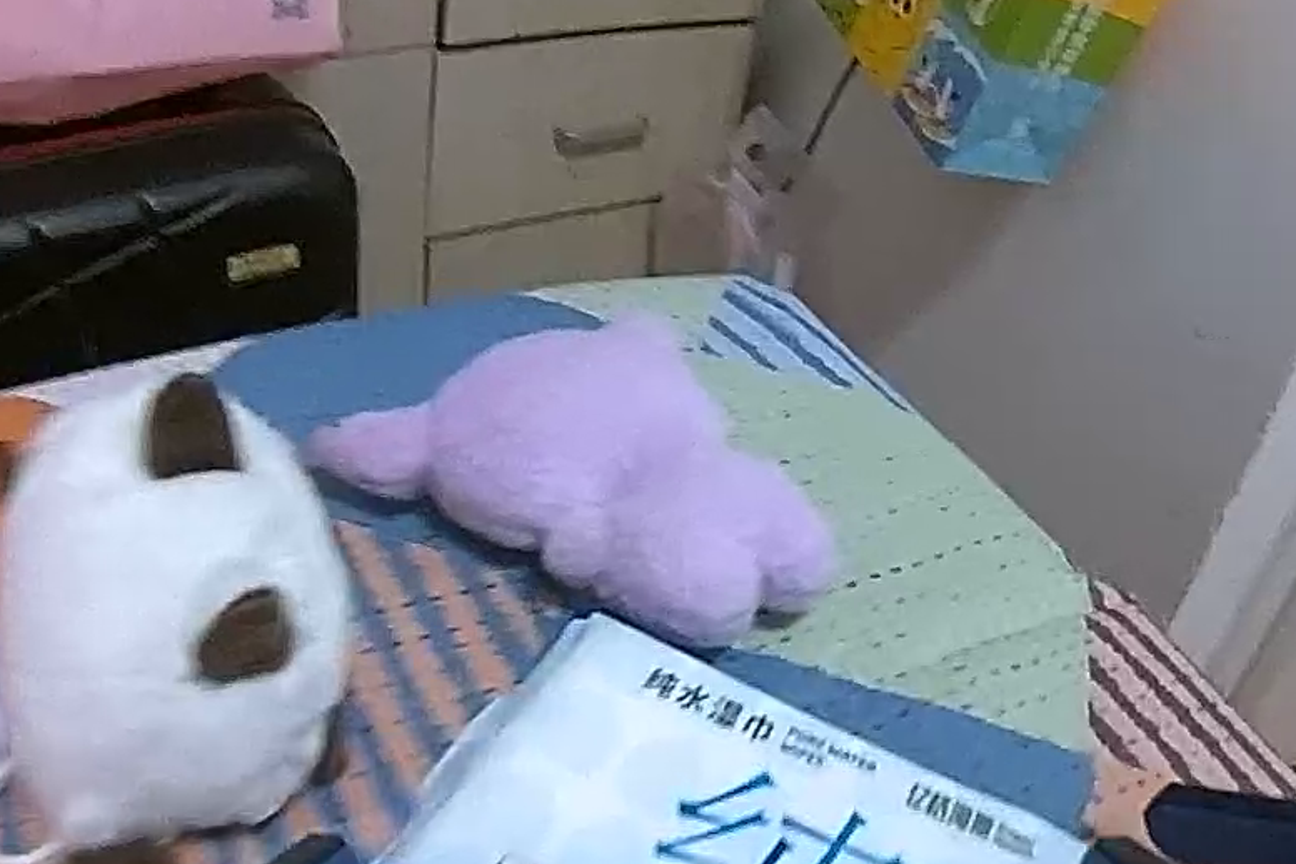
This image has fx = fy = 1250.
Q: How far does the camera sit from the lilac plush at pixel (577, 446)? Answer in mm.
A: Roughly 278 millimeters
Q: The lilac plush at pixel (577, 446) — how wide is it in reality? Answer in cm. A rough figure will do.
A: Roughly 10 centimeters
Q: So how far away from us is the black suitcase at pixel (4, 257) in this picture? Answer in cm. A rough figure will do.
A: Roughly 65 centimeters
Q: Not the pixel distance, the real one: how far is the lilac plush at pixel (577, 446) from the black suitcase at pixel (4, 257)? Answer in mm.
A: Roughly 570 millimeters
